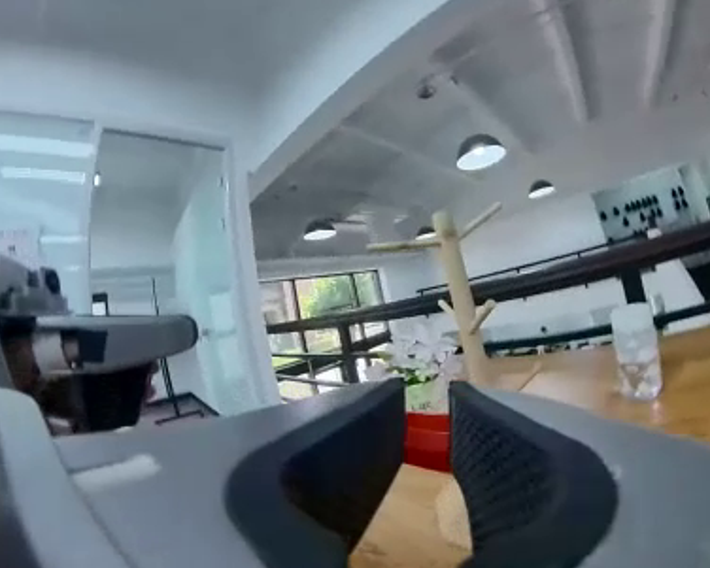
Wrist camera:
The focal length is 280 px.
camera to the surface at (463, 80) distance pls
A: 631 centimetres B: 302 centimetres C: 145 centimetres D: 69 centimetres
B
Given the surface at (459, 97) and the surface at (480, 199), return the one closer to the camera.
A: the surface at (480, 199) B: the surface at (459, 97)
B
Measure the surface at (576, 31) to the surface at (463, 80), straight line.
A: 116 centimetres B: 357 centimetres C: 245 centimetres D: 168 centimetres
D
